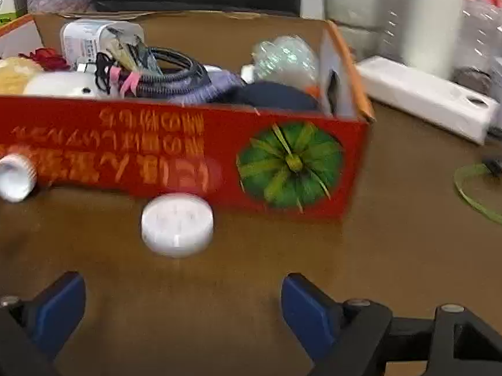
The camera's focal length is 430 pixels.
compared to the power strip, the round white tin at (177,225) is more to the left in this shot.
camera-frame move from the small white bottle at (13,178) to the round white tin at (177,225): 108 mm right, 26 mm down and 32 mm back
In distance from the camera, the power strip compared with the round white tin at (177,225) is farther.
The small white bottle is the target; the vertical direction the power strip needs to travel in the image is down.
